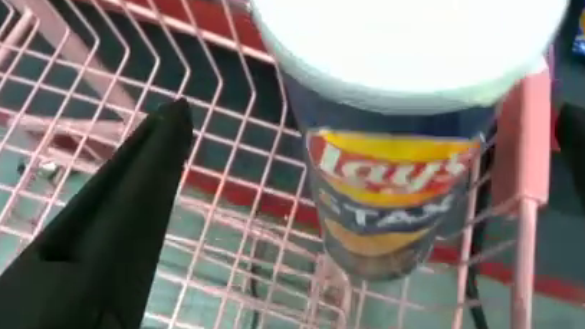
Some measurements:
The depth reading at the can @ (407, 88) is 0.094 metres.
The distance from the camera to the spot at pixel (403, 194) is 0.135 metres.
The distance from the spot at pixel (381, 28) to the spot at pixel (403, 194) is 0.055 metres.
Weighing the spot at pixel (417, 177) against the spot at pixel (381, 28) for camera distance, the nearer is the spot at pixel (381, 28).
